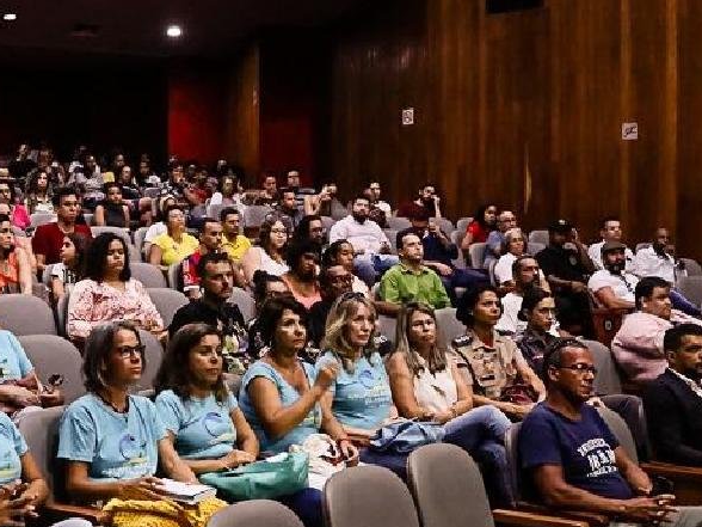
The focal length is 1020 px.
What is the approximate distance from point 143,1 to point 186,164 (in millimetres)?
1966

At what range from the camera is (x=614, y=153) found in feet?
24.3

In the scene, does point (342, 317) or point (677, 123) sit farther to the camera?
point (677, 123)

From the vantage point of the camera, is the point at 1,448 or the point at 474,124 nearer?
the point at 1,448

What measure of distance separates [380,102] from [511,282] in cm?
408

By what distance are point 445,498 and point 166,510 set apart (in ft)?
2.27

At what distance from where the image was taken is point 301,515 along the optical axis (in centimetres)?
245

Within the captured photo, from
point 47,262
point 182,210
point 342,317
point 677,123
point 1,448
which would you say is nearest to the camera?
point 1,448

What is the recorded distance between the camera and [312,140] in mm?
9841

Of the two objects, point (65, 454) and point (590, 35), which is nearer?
point (65, 454)

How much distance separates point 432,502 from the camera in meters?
2.36

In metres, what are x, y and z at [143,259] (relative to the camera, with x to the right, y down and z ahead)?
(-1.11, -0.02, 5.35)

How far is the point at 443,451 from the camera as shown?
2.49 meters

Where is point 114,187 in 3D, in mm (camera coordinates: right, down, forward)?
(-1626, -528, 6860)

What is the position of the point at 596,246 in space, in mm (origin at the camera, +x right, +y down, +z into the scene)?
(1517, -100, 6707)

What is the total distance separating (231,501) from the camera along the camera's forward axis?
7.83 ft

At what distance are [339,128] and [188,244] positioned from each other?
4.28m

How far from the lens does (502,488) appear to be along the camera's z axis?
293 centimetres

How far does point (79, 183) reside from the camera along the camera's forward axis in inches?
305

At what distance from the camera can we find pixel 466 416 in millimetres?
2997

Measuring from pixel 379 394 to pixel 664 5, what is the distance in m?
4.88

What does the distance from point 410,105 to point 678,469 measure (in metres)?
5.80

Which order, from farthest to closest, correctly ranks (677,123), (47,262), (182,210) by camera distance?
(677,123) > (182,210) > (47,262)
